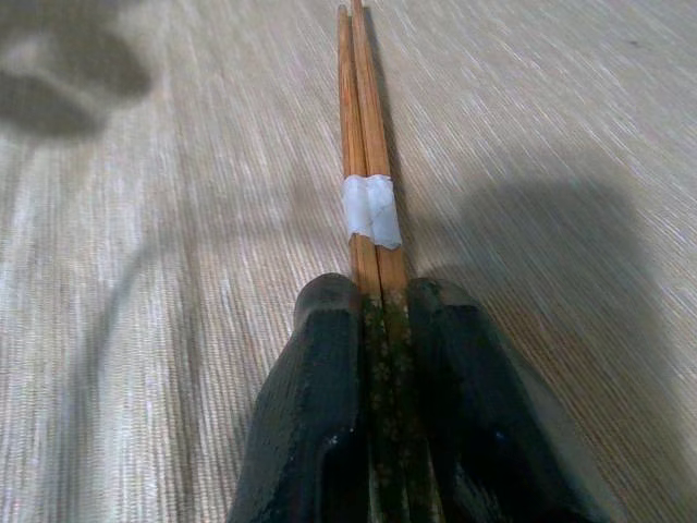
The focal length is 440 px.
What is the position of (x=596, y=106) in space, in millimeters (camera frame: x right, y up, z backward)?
(83, 51, -145)

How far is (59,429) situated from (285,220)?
7.1 centimetres

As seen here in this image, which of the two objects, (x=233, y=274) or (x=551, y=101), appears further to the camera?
(x=551, y=101)

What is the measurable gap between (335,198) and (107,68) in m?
0.112

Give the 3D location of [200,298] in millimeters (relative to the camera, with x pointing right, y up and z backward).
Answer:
(-37, -10, -111)

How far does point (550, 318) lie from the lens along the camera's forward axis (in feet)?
0.339

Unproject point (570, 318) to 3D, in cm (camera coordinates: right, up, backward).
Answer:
(5.2, -1.4, -10.3)

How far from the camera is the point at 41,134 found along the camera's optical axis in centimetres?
14.5

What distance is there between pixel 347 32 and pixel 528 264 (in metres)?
0.113

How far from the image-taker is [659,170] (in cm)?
12.8

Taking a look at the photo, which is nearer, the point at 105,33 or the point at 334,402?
the point at 334,402

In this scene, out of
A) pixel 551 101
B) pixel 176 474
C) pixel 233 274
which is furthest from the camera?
pixel 551 101

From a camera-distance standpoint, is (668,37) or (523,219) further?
(668,37)

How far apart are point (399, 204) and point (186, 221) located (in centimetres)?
6.0

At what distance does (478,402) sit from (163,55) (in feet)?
0.570

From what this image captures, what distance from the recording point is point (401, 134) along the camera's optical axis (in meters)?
0.140

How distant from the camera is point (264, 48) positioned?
17.0cm

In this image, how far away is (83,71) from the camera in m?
0.164

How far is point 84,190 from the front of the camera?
0.133m

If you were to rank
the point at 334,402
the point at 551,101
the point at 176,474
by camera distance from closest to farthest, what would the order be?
the point at 334,402
the point at 176,474
the point at 551,101

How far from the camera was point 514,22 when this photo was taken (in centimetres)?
17.6

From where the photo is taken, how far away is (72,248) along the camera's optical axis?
121mm

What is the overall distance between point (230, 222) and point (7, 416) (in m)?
0.067
